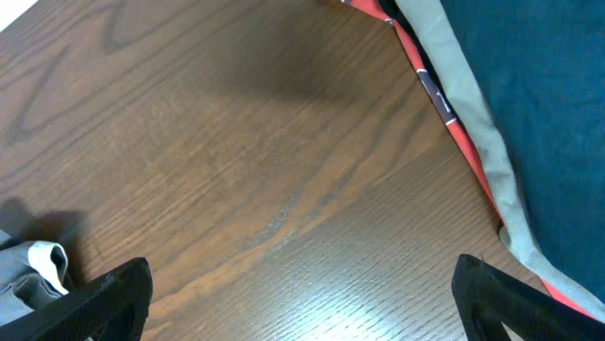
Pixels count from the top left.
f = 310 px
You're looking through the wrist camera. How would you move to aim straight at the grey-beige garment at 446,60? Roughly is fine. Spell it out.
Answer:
Ninety-nine millimetres to the right and fifty-two millimetres up.
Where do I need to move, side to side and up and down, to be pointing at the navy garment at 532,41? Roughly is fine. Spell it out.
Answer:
One hundred forty-five millimetres to the right and sixty-five millimetres up.
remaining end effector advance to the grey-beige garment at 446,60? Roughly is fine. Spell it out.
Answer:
One hundred forty-nine millimetres.
